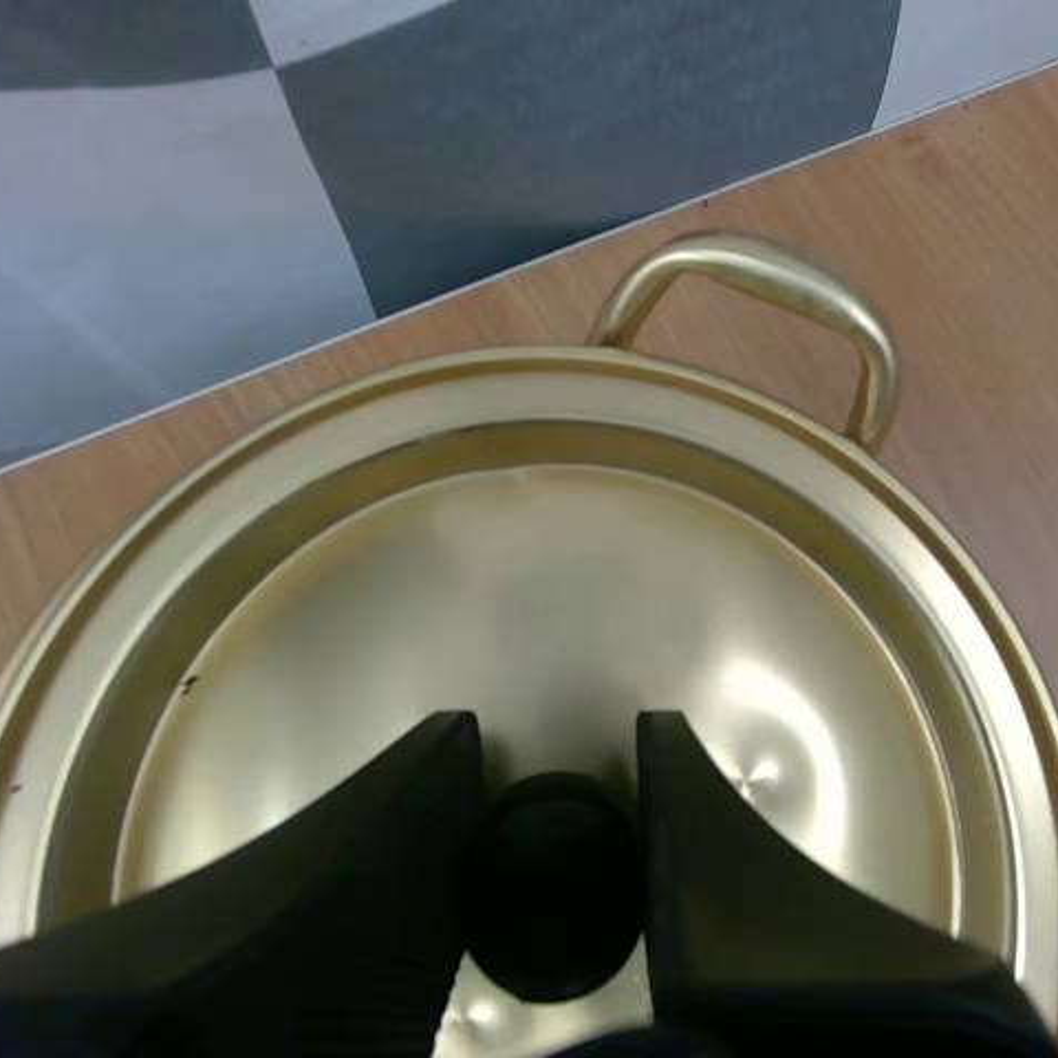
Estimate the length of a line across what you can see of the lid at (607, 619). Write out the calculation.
Actual size ≈ 15.5 cm
Endpoints: (79, 575), (1028, 655)
Size in the image = √((1028 - 79)² + (655 - 575)²) = 952 px
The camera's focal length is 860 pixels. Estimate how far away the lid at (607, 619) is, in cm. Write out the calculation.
Distance from the camera = focal length · actual size / size in the image = 860 · 15.5 / 952 = 14.0 cm
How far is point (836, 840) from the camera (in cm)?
14.7
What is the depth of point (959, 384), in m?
0.243
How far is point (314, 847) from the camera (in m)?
0.080
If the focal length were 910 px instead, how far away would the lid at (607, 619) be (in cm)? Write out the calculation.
Distance from the camera = focal length · actual size / size in the image = 910 · 15.5 / 952 = 14.8 cm
